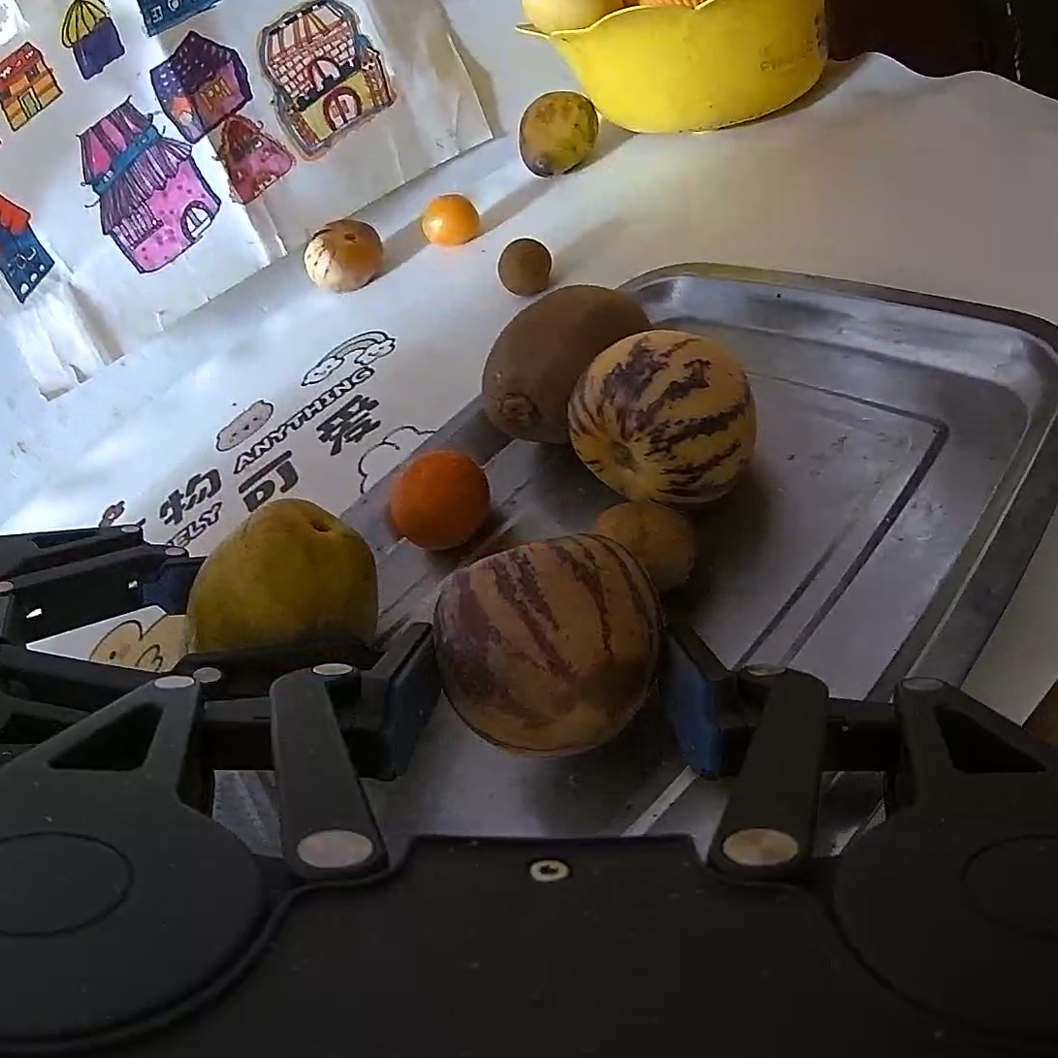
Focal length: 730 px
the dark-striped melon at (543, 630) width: 0.041 meters.
